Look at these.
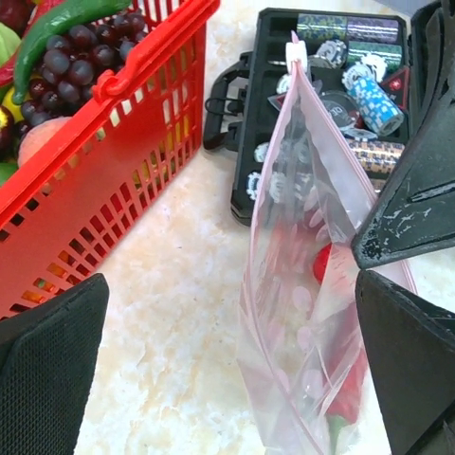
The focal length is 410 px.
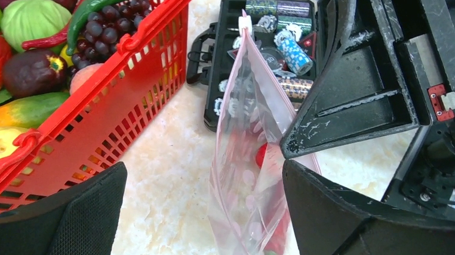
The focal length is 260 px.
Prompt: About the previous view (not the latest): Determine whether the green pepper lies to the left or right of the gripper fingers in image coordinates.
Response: Left.

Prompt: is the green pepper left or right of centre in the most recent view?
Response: Left.

